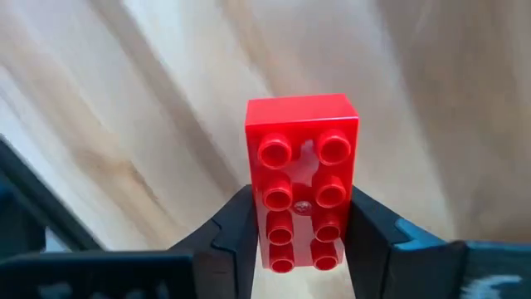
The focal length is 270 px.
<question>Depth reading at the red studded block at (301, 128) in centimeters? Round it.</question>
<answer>about 7 cm</answer>
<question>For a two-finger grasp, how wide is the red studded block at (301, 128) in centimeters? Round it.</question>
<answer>about 3 cm</answer>
